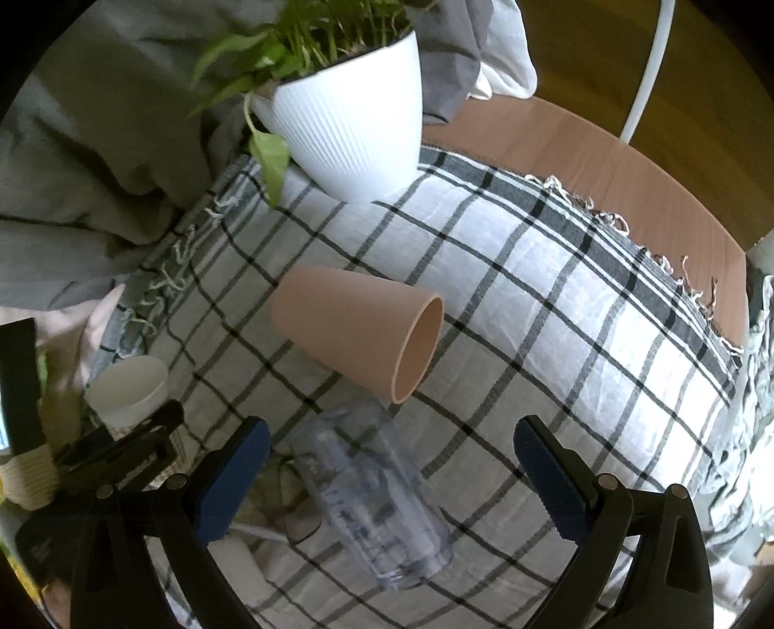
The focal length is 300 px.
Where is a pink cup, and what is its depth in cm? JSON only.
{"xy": [358, 334], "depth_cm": 17.0}
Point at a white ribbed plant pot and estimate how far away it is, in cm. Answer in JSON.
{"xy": [353, 131], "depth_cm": 17.9}
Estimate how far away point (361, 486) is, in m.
0.155
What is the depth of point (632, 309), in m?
0.199
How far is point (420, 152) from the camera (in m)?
0.277
